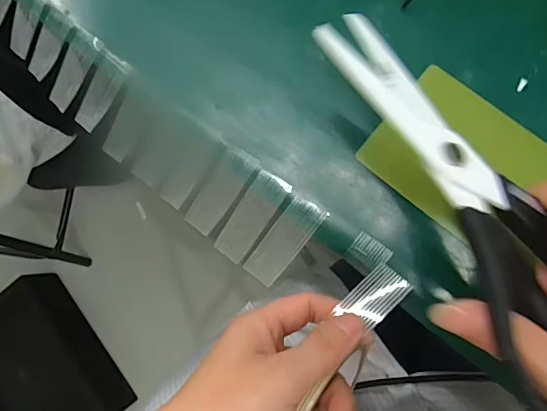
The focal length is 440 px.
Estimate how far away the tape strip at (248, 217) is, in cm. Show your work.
Endpoints: (278, 177), (224, 254)
Physical span ≈ 5.3 cm
Span in pixels = √((278 - 224)² + (254 - 177)²) = 94 px
Distance = focal length × physical span / span in pixels = 440 × 5.3 / 94 = 24.8 cm
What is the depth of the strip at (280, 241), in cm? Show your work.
Endpoints: (313, 203), (255, 278)
Physical span ≈ 5.3 cm
Span in pixels = √((313 - 255)² + (278 - 203)²) = 95 px
Distance = focal length × physical span / span in pixels = 440 × 5.3 / 95 = 24.5 cm
